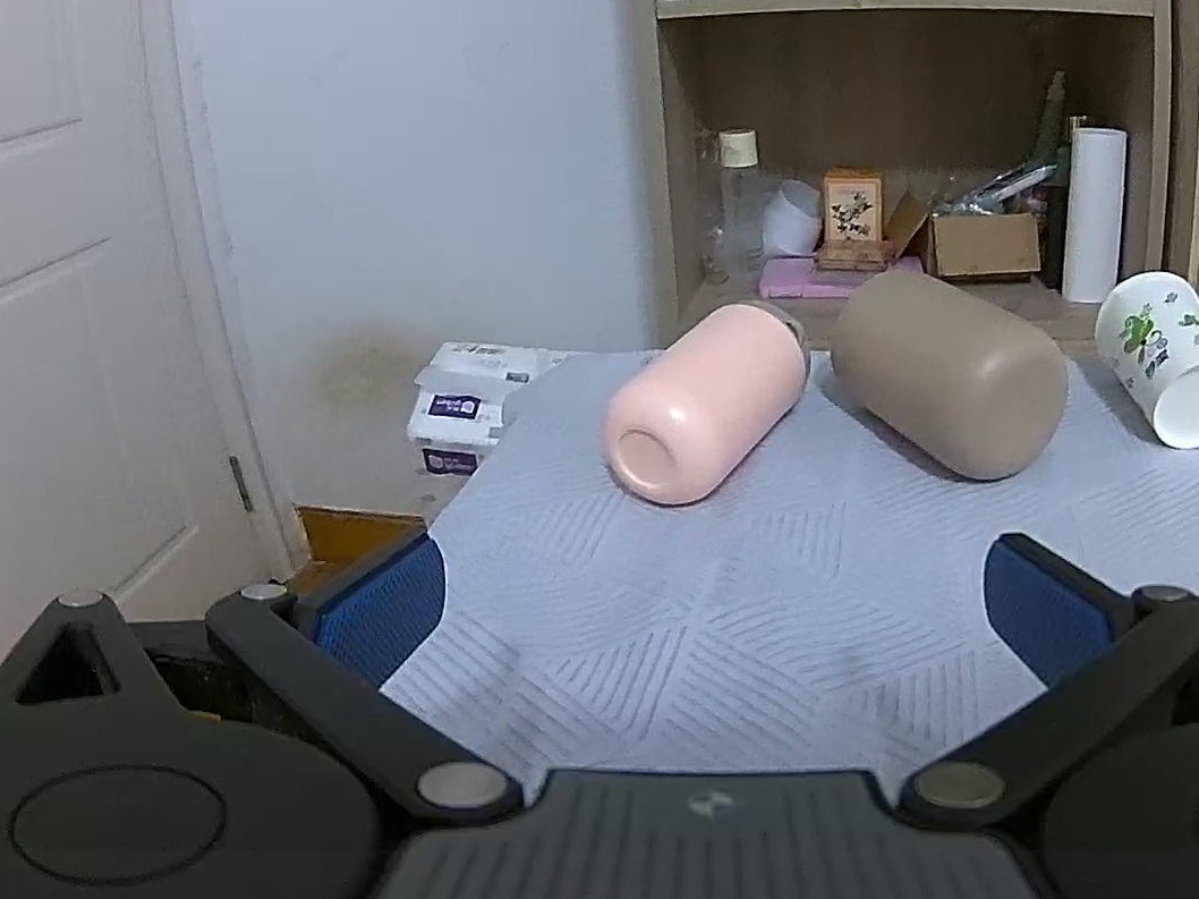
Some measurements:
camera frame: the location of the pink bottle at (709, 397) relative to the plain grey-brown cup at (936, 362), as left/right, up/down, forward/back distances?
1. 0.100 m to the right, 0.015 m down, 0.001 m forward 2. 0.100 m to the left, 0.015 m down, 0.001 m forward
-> 2.
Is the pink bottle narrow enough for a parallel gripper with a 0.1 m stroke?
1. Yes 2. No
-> 1.
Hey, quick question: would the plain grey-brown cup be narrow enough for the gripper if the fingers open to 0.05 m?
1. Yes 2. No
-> 2.
